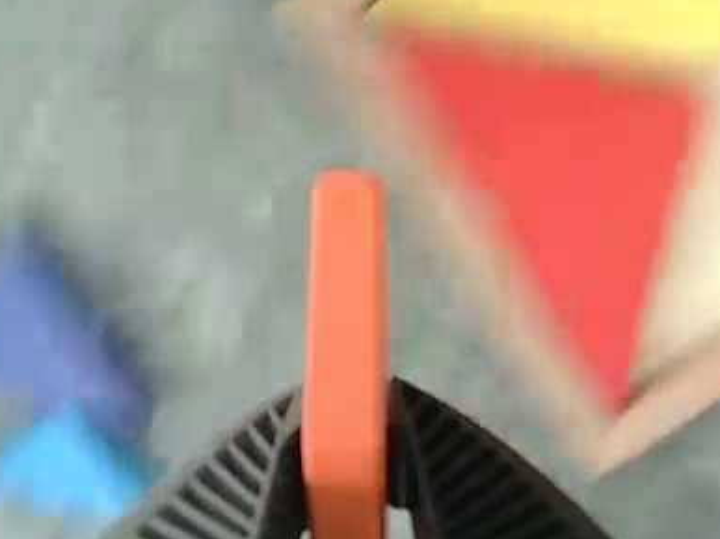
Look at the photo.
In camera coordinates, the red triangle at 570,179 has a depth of 16 cm.
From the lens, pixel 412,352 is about 18 cm away.
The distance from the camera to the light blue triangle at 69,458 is 19 cm.
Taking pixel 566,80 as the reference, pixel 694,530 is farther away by 3 cm.
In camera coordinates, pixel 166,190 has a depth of 17 cm.
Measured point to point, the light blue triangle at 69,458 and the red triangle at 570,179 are 12 cm apart.
